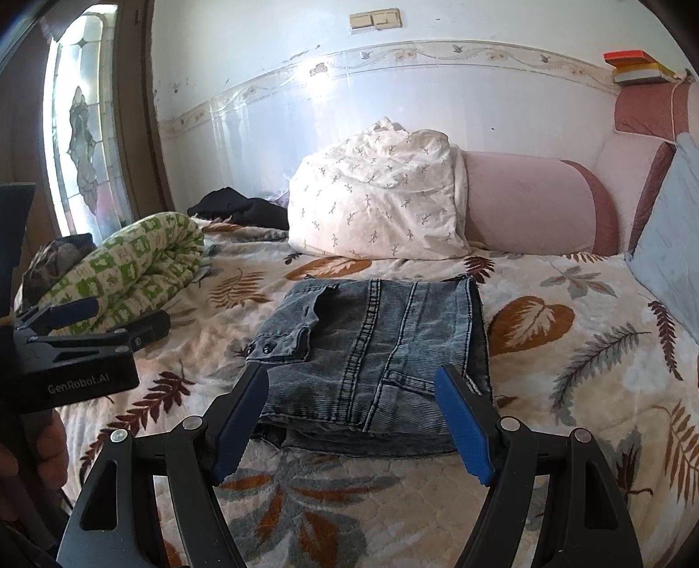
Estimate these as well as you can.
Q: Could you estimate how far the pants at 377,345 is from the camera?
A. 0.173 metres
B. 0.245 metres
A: B
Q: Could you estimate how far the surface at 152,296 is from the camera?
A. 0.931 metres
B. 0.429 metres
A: B
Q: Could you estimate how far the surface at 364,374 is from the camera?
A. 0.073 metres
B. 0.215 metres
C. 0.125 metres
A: B
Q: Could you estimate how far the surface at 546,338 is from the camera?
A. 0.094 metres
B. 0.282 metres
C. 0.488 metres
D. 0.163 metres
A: B
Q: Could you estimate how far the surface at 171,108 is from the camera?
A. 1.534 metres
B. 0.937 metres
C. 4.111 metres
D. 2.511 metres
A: B
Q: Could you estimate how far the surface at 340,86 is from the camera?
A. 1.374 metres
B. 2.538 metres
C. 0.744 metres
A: C
